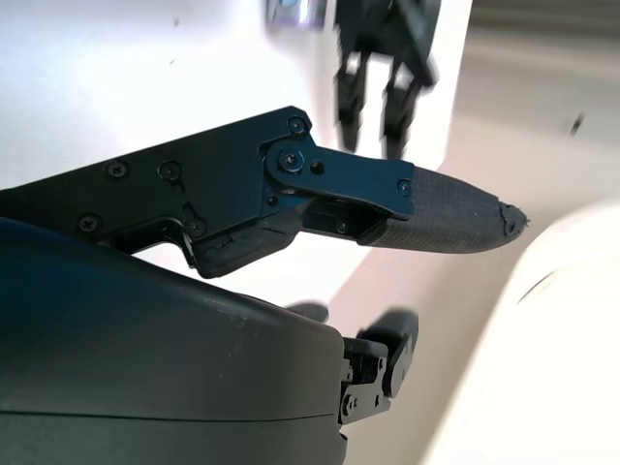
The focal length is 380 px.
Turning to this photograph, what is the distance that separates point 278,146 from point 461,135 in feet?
4.346

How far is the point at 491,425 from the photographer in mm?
623

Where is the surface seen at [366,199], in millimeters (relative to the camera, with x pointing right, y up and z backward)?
(12, 8, -91)

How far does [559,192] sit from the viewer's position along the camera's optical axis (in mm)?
1065

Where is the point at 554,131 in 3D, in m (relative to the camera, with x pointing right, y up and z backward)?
(0.788, 0.341, -1.257)

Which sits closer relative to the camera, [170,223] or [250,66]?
[170,223]

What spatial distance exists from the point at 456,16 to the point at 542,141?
30.70 inches

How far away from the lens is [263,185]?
0.084 m

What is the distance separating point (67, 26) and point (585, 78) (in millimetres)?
1746

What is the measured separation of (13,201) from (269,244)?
0.155 ft

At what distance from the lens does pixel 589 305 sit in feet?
2.359

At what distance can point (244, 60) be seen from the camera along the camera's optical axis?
321 millimetres

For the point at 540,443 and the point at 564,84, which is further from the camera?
the point at 564,84

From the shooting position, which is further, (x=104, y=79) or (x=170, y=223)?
(x=104, y=79)

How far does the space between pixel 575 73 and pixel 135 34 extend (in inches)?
67.98

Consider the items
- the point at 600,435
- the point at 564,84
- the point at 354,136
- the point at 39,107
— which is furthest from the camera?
the point at 564,84

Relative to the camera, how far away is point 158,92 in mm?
272

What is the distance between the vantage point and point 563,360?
671 millimetres

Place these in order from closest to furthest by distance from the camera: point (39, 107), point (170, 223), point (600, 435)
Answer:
point (170, 223) → point (39, 107) → point (600, 435)

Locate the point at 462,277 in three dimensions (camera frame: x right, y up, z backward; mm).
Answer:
(307, -93, -807)

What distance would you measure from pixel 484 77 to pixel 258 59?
145.4 cm

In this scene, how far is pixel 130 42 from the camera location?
0.244m

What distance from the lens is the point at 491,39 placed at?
170.2 centimetres
